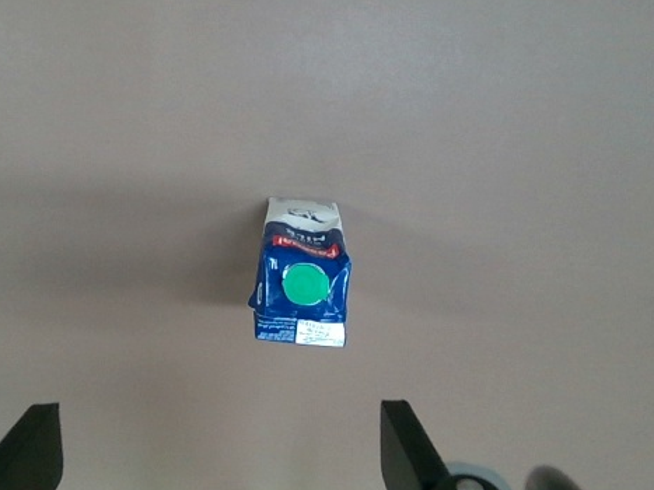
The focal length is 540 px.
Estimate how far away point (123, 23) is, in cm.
57.4
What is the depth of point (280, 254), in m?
0.427
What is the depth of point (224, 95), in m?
0.585
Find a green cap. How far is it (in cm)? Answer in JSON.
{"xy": [304, 282], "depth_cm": 41.0}
